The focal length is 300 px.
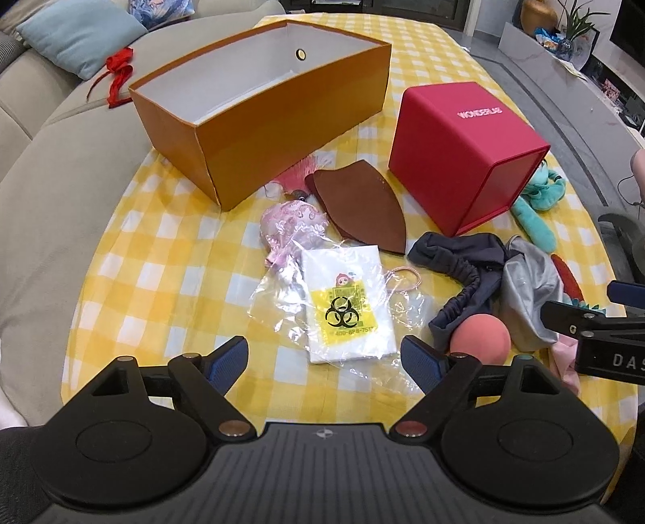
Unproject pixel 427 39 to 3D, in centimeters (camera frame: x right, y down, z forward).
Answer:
(28.4, -62.4, 60.7)

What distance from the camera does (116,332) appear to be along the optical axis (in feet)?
0.751

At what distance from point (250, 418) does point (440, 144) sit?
0.904ft

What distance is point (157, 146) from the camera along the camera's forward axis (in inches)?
13.38

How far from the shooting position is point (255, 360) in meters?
0.230

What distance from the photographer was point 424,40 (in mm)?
595

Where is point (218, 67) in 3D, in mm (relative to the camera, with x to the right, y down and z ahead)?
(-155, -298, 355)

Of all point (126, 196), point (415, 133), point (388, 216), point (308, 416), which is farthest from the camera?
point (126, 196)

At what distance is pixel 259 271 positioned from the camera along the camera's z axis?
27.0cm

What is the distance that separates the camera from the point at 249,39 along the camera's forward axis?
13.98 inches

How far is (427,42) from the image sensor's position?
0.593 meters

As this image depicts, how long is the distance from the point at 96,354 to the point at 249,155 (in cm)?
24.0

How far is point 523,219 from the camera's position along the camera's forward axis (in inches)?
11.54

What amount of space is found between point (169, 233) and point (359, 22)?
815 millimetres

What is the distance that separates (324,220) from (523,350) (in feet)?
0.738

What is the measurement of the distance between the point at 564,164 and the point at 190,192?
57.07 inches

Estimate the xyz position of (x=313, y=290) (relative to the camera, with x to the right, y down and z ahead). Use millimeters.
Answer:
(-7, 18, 243)

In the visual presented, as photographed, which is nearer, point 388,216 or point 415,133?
point 415,133

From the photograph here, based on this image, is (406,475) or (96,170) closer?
(406,475)

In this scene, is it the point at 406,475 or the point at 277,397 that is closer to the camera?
the point at 406,475

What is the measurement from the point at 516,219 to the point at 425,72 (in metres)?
0.375

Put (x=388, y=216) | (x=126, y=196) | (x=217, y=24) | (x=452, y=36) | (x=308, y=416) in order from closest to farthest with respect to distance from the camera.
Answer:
(x=308, y=416)
(x=388, y=216)
(x=126, y=196)
(x=217, y=24)
(x=452, y=36)

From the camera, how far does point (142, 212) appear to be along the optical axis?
302mm
